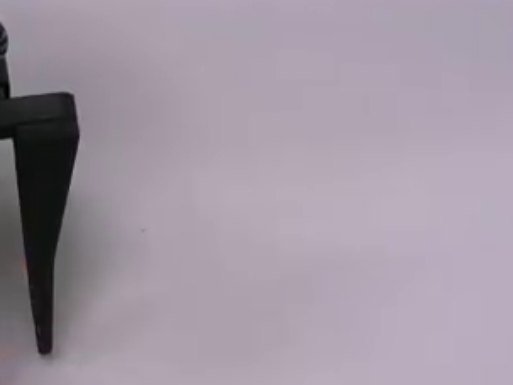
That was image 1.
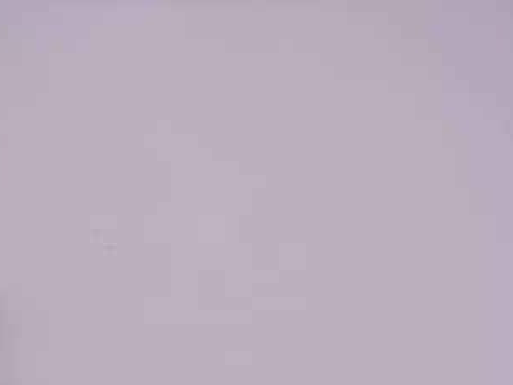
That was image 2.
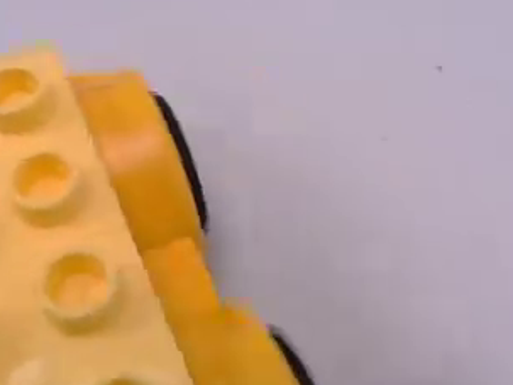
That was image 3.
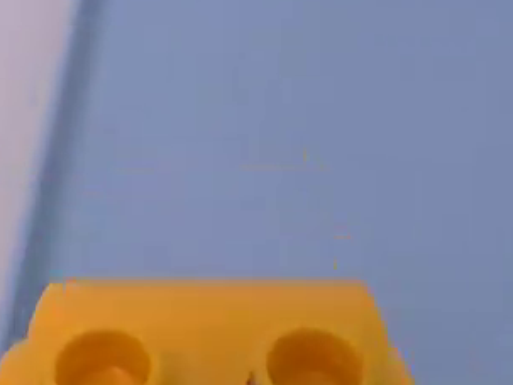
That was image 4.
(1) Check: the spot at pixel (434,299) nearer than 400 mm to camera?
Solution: yes
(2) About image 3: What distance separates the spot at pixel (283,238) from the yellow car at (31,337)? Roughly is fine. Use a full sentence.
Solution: From the spot at pixel (283,238) to the yellow car at (31,337) it is 62 mm.
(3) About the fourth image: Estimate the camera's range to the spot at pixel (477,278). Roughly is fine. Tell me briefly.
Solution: The depth of the spot at pixel (477,278) is 185 mm.
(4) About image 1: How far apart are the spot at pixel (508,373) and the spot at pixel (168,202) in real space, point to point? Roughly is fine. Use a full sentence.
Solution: Going straight from the spot at pixel (508,373) to the spot at pixel (168,202) covers 154 mm.
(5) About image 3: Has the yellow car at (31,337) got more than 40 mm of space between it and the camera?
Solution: yes
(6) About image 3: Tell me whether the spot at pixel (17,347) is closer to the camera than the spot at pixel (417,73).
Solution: yes
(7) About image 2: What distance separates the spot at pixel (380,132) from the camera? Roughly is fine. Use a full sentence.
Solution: Along the camera's viewing axis, the spot at pixel (380,132) is 345 mm out.
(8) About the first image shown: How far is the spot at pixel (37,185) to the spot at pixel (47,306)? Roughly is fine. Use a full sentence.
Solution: The estimated distance from the spot at pixel (47,306) to the spot at pixel (37,185) is 43 mm.
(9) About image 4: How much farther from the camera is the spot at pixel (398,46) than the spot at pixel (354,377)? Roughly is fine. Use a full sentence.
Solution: Along the depth axis, the spot at pixel (398,46) lies beyond the spot at pixel (354,377) by 157 mm.
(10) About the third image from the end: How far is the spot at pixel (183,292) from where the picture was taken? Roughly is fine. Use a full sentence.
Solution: The spot at pixel (183,292) lies at roughly 259 mm from the camera.
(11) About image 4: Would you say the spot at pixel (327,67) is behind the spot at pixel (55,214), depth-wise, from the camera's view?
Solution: yes
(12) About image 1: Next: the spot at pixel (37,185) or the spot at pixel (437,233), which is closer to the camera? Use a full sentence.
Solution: Between the spot at pixel (37,185) and the spot at pixel (437,233), the one that comes first in depth is the spot at pixel (37,185).
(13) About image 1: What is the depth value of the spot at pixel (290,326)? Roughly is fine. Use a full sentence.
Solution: From where the picture was taken, the spot at pixel (290,326) is about 259 mm away.
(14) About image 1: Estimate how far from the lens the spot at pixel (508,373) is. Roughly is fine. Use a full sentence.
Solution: In camera coordinates, the spot at pixel (508,373) has a depth of 261 mm.
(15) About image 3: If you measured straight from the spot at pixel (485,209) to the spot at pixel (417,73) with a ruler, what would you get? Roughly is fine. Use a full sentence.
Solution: The spot at pixel (417,73) lies at a distance from the spot at pixel (485,209) of about 35 mm.
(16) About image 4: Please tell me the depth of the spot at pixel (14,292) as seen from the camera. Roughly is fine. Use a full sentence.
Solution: Along the camera's viewing axis, the spot at pixel (14,292) is 163 mm out.
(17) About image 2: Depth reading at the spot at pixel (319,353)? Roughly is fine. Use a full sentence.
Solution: Judging by eye, the spot at pixel (319,353) is 253 mm from the camera.
